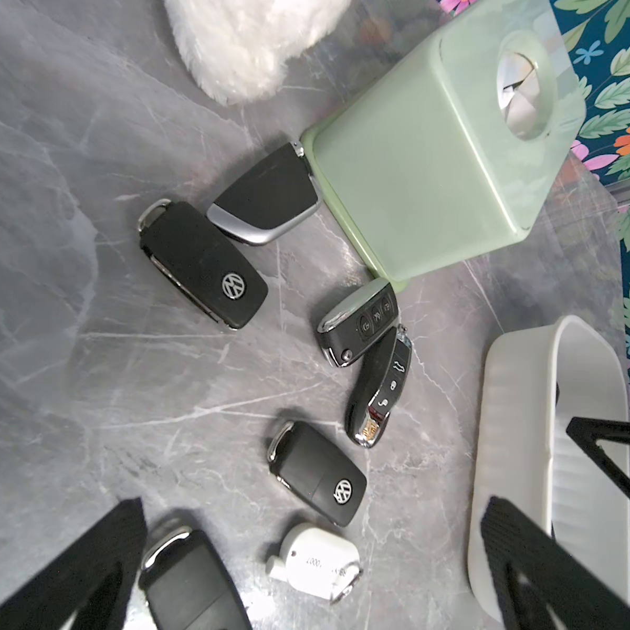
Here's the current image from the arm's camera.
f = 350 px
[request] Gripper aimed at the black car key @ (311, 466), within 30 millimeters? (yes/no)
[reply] No
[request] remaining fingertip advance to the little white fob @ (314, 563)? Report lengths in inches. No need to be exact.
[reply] Around 2 inches forward.
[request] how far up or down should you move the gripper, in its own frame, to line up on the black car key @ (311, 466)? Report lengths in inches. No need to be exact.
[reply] Move the gripper 3 inches down.
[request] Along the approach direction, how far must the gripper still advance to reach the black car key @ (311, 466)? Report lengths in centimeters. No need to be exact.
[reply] Roughly 8 centimeters ahead of the tips.
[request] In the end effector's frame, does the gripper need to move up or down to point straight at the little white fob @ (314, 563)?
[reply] You'd move down.
